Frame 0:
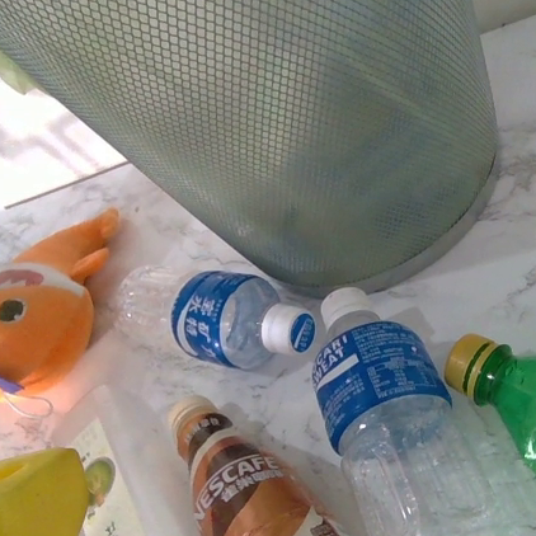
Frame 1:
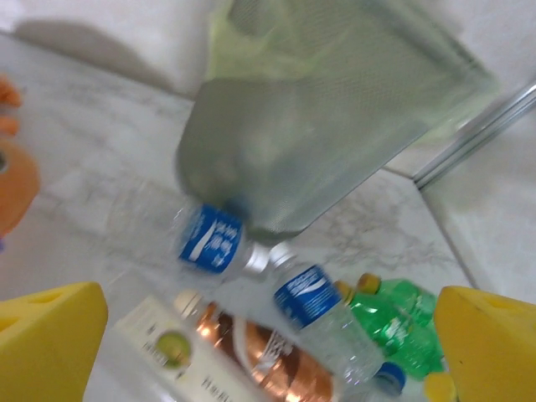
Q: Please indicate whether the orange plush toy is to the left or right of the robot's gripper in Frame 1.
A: left
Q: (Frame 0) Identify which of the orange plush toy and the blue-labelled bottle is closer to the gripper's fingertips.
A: the blue-labelled bottle
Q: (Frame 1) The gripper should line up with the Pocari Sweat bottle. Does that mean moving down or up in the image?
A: down
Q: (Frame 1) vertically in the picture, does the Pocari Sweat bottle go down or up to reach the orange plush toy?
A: up
